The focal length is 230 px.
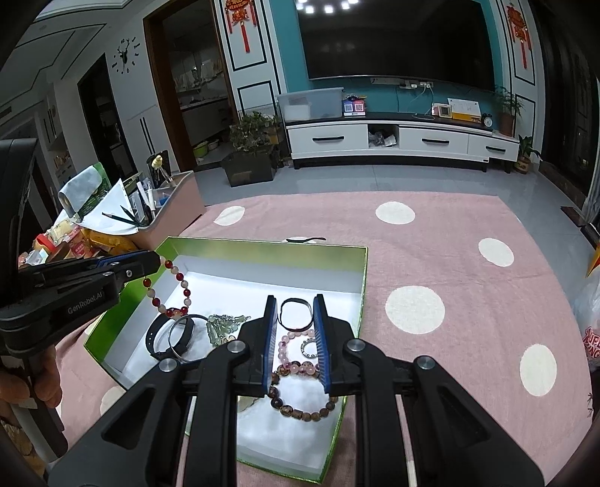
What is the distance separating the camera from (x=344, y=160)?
1725 mm

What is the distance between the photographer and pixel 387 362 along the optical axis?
0.068m

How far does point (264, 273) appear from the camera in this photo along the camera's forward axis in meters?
0.289

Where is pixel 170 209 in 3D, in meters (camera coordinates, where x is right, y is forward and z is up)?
(-0.256, 0.414, 0.069)

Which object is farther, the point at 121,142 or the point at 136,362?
the point at 121,142

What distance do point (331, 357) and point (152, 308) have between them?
29.8 cm

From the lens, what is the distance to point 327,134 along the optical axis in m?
1.574

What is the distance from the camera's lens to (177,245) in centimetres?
30.9

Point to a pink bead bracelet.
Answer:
(282, 351)

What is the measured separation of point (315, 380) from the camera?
7.53 inches

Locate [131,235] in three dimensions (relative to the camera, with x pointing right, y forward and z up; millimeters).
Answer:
(-343, 390, 16)

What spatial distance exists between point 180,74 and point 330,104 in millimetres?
3319

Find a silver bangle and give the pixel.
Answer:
(184, 332)

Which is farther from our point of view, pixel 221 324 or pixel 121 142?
pixel 121 142

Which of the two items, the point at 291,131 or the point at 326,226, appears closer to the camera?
the point at 326,226

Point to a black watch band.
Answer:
(159, 337)

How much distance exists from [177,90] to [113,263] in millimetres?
4214

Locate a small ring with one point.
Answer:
[308,347]

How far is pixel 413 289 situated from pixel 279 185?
1.500 meters

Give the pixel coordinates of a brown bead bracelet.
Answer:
(300,407)

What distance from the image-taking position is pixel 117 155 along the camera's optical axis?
9.302 feet

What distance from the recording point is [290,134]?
5.333 feet
